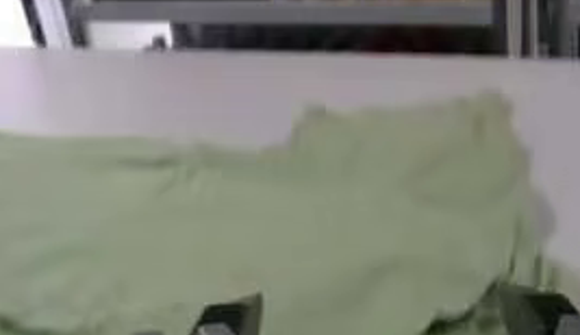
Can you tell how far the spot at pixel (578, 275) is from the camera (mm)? Close to 376 millimetres.
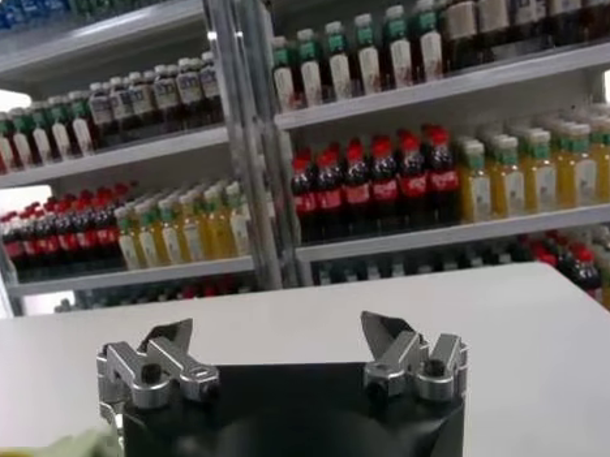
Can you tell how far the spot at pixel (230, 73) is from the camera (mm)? Close to 1023 millimetres.
